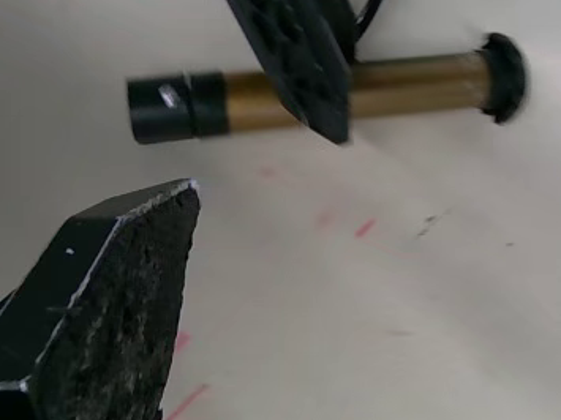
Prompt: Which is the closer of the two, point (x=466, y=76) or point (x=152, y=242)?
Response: point (x=152, y=242)

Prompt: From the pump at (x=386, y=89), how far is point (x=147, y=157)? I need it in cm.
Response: 12.0 cm

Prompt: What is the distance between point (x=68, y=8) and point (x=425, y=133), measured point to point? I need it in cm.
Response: 20.2 cm

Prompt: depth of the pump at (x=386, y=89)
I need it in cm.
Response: 29.6 cm

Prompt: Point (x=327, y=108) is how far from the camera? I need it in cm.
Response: 25.7 cm

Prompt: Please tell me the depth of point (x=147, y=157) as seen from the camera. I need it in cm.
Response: 30.6 cm

